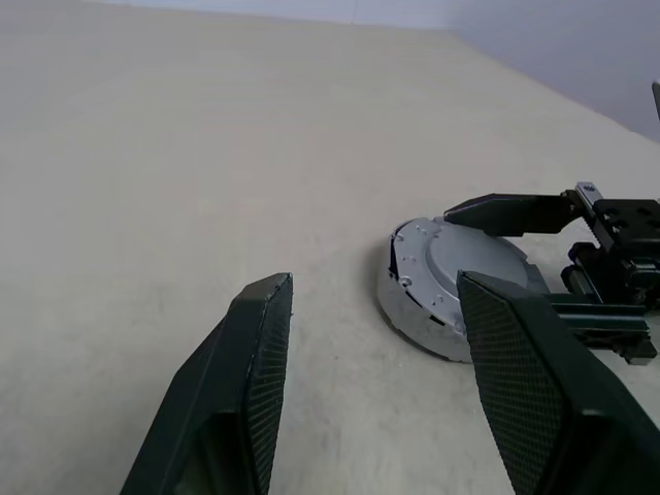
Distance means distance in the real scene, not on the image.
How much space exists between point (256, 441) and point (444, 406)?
0.501 feet

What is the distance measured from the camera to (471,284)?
97 mm

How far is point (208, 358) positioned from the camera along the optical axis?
0.223 feet

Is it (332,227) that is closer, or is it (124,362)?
(124,362)

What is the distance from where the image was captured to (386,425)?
18.1 cm

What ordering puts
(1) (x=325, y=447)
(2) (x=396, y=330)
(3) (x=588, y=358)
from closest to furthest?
1. (3) (x=588, y=358)
2. (1) (x=325, y=447)
3. (2) (x=396, y=330)

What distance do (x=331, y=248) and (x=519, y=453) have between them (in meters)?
0.196

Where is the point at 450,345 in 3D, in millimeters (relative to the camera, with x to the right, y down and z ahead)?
(57, 46, 195)

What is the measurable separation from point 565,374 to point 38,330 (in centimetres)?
20.3

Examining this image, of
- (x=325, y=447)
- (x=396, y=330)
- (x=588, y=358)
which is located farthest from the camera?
(x=396, y=330)

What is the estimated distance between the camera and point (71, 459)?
145 mm

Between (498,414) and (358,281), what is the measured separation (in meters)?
0.166

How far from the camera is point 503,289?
8.4 cm

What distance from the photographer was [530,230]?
24.3 cm

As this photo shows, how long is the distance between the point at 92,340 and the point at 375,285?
14.9 centimetres

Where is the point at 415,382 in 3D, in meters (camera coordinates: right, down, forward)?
(0.042, 0.066, 0.201)

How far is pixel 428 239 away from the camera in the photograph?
22.6cm

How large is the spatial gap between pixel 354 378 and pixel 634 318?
123 mm

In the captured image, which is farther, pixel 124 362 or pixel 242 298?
pixel 124 362

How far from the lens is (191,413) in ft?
0.198

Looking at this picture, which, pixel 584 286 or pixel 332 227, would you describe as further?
pixel 332 227

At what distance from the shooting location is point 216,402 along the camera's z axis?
0.200 feet

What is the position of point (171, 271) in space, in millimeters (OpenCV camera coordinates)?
(-85, 12, 220)
